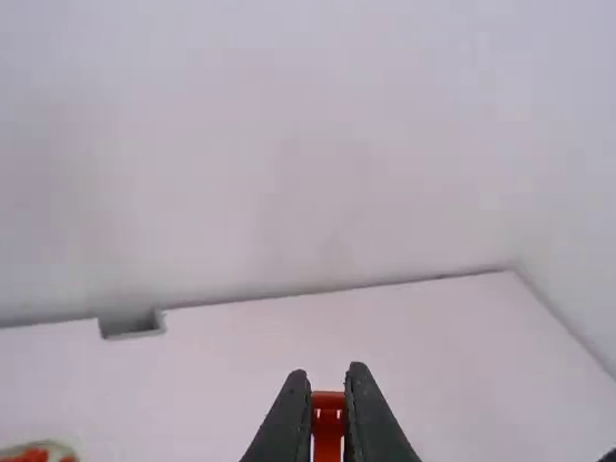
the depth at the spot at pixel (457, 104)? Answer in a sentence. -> In this image, the depth of the spot at pixel (457, 104) is roughly 52.9cm.
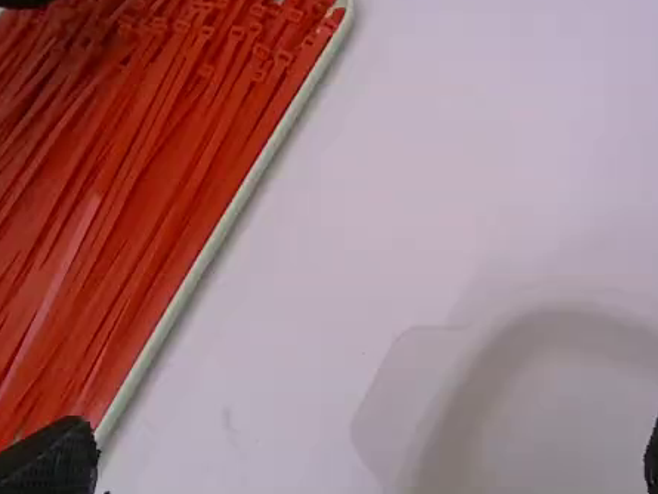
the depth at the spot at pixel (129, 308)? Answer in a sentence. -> In this image, the depth of the spot at pixel (129, 308) is roughly 30.9cm.
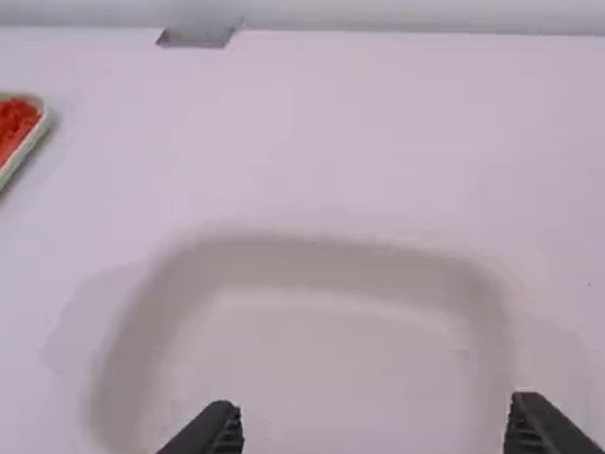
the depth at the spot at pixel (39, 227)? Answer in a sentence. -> In this image, the depth of the spot at pixel (39, 227) is roughly 40.4cm.
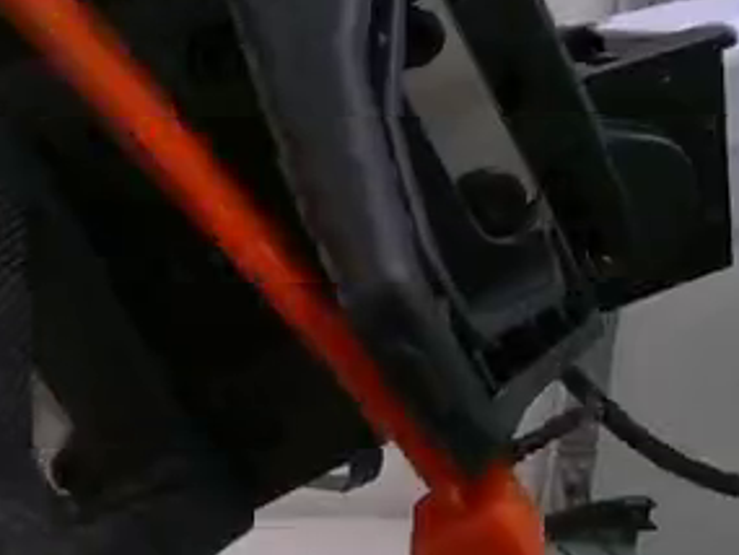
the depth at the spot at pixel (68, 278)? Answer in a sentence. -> In this image, the depth of the spot at pixel (68, 278) is roughly 12.0cm.
